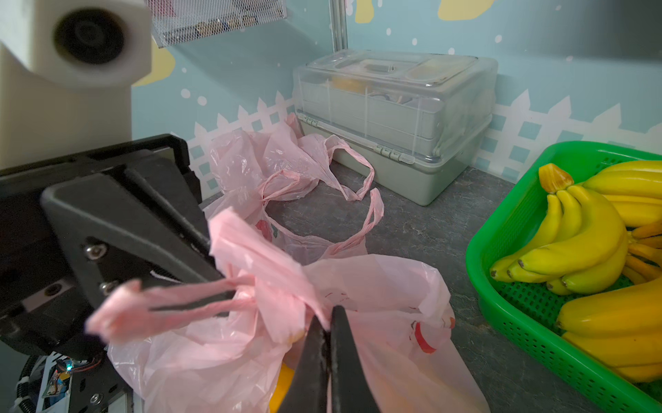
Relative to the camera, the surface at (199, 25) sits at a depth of 40.7 cm.
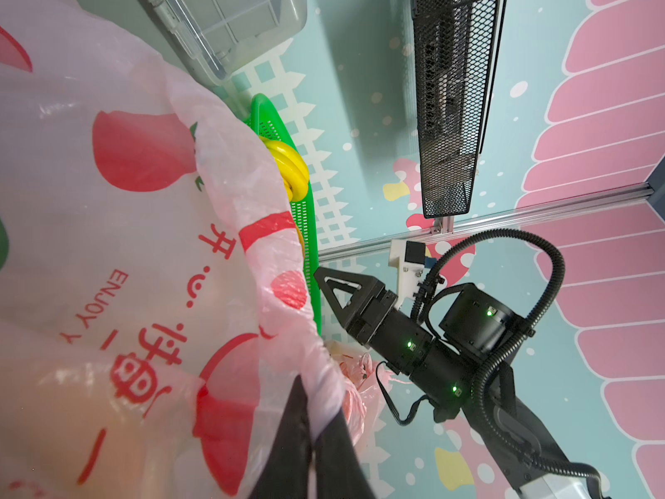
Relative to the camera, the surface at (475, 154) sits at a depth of 45.9 cm.
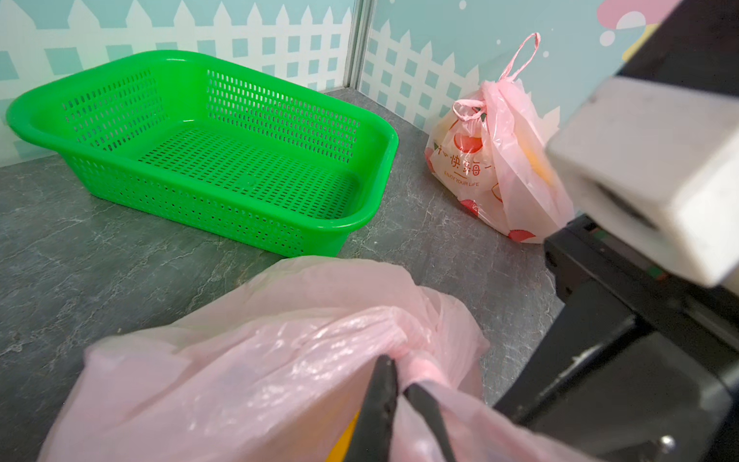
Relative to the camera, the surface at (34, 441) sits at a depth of 25.6 cm.
